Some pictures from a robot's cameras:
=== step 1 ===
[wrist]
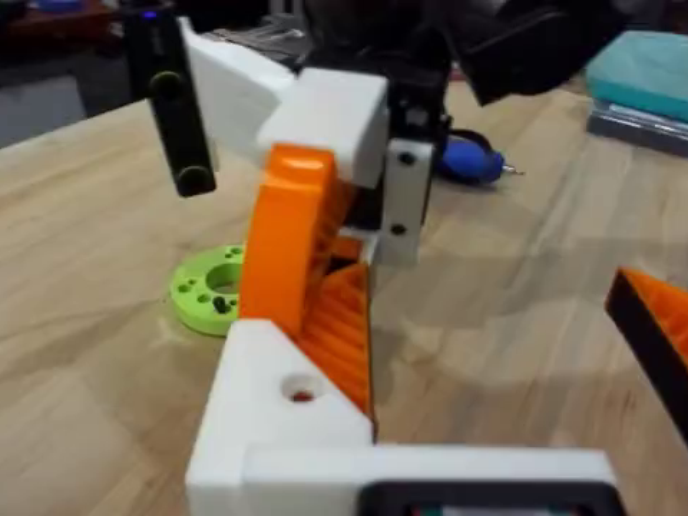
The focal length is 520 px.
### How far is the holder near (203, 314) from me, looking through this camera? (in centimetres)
From the viewpoint of this photo, the holder near (203, 314) is 37.6 cm away.

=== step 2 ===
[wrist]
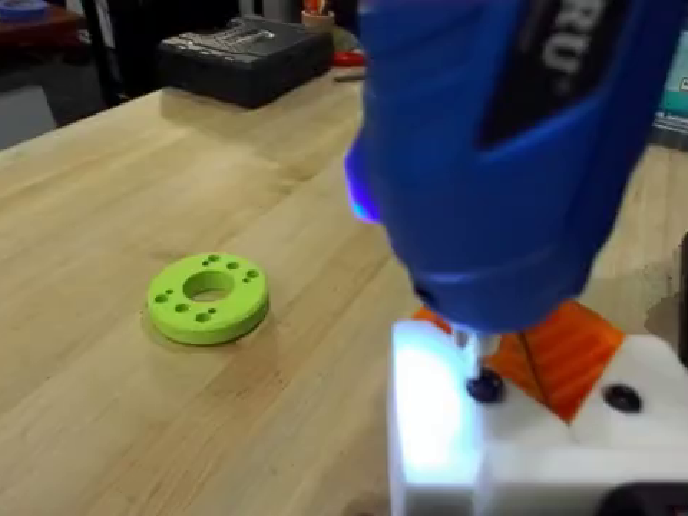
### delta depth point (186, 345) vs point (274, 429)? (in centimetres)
Relative to the camera, point (186, 345) is deeper than point (274, 429) by 5.3 cm.

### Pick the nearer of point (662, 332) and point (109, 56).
Measured from the camera, the closer of point (662, 332) and point (109, 56) is point (662, 332).

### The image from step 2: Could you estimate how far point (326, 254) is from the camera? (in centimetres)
The estimated depth of point (326, 254) from the camera is 47.7 cm.

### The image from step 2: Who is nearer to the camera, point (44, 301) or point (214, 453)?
Between point (44, 301) and point (214, 453), the one that comes first in depth is point (214, 453).

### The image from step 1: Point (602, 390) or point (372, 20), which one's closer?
Comparing how far point (372, 20) and point (602, 390) are from the camera, the nearer is point (372, 20).

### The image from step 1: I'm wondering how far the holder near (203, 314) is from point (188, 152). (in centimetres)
As the crow flies, point (188, 152) to the holder near (203, 314) is 12.2 cm.

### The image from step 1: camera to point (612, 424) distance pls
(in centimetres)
Point (612, 424) lies at roughly 34.2 cm from the camera.

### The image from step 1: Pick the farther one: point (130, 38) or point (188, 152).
Between point (130, 38) and point (188, 152), the more distant from the lens is point (188, 152).

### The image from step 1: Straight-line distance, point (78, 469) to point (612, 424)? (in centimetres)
From point (78, 469) to point (612, 424) it is 33.3 cm.

